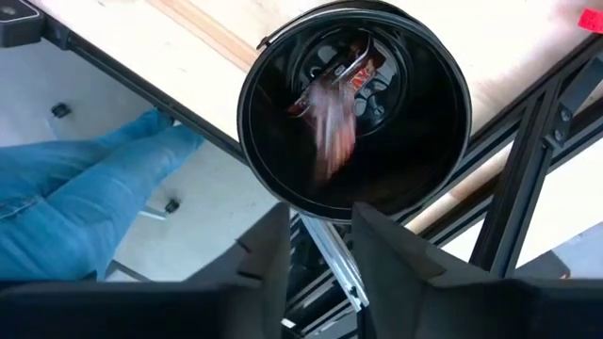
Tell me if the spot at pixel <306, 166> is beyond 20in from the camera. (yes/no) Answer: No
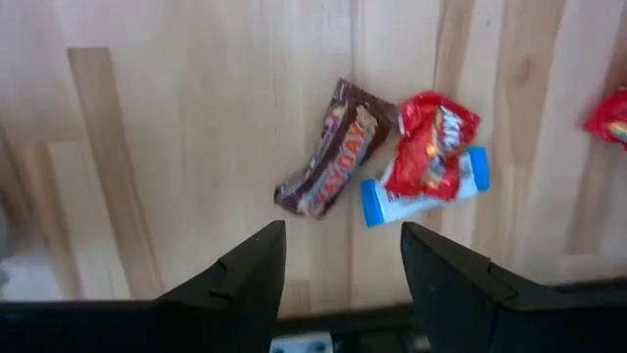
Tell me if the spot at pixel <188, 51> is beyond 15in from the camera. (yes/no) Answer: No
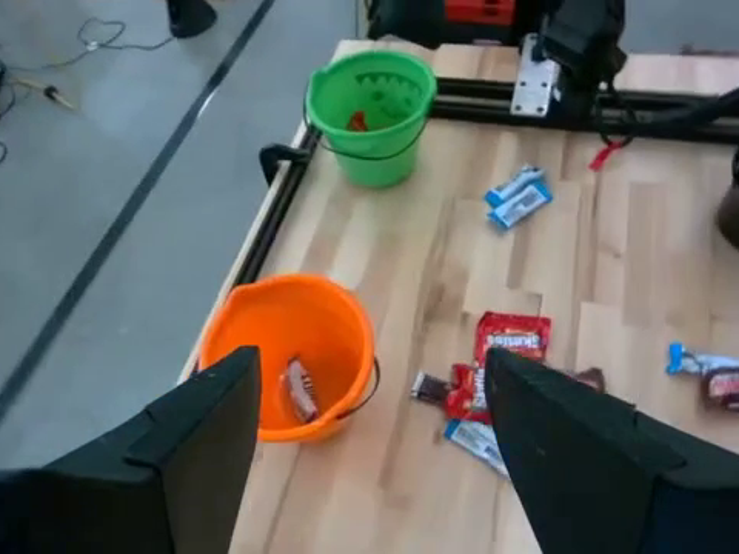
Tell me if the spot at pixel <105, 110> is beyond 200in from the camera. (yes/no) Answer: No
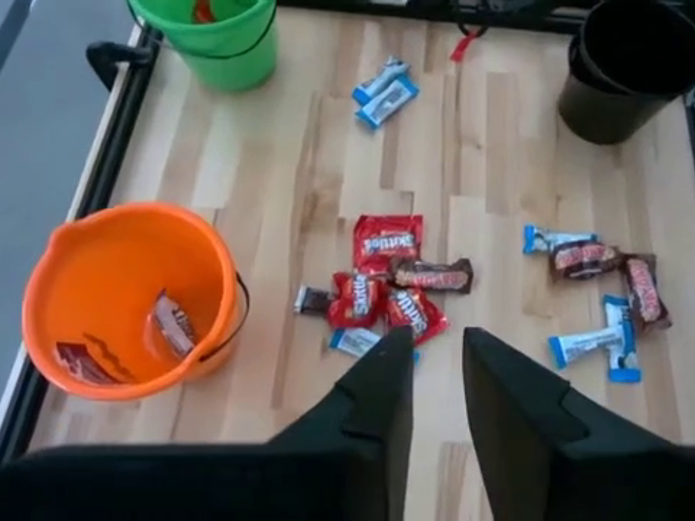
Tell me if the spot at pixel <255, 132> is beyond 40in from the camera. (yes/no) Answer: No
